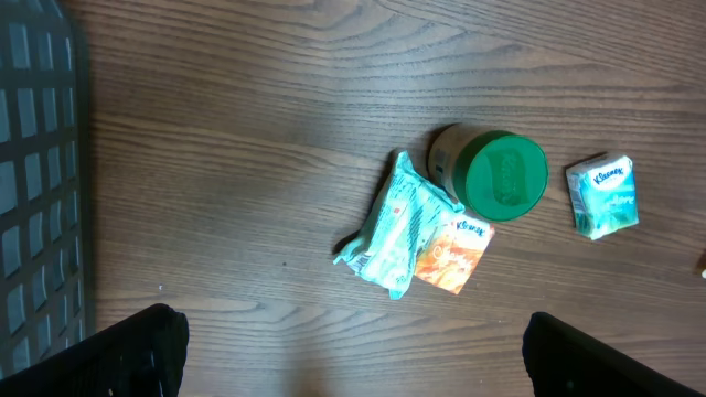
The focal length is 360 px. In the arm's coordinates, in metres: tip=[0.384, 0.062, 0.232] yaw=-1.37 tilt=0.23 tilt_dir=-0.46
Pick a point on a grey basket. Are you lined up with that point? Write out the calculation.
Grey basket: pixel (45, 210)
Going straight down, the gripper lands at: (315, 165)
Offset right in the image ~ -0.170 m
Offset up in the image ~ -0.009 m
Image right, in the arm's axes = (cos(yaw), sin(yaw)) = (cos(-1.37), sin(-1.37)) = (0.199, -0.980)
Image up, in the arm's axes = (-sin(yaw), cos(yaw)) = (0.980, 0.199)
Move = offset right * image right + offset up * image up = -0.170 * (0.199, -0.980) + (-0.009) * (0.980, 0.199) = (-0.043, 0.165) m
New position = tip + move = (0.384, 0.062) + (-0.043, 0.165) = (0.341, 0.227) m
Length of the move = sqrt((-0.043)**2 + 0.165**2) = 0.171 m
Lined up (within 0.02 m)? 0.171 >= 0.02, so no
